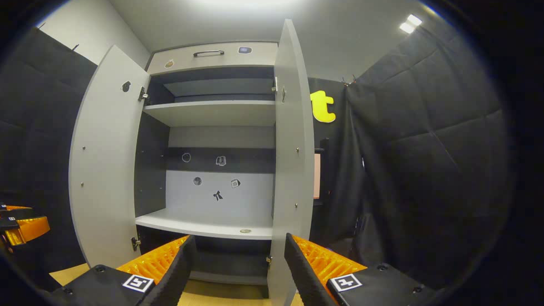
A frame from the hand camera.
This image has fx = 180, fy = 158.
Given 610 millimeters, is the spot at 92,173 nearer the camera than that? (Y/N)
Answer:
Y
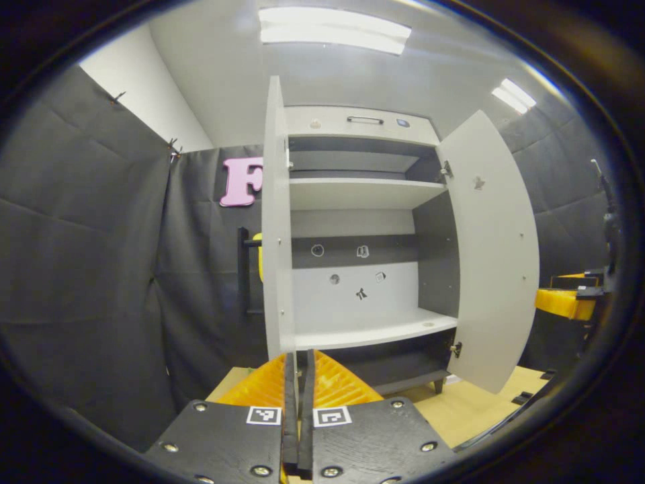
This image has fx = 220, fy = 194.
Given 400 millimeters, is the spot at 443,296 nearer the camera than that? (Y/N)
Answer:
N
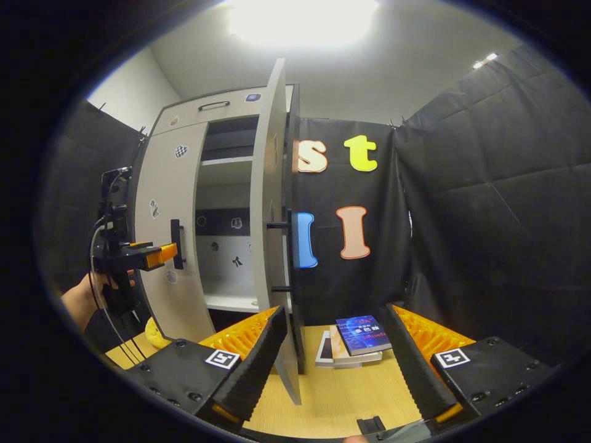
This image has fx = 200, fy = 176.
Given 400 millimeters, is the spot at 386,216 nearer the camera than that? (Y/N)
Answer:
N
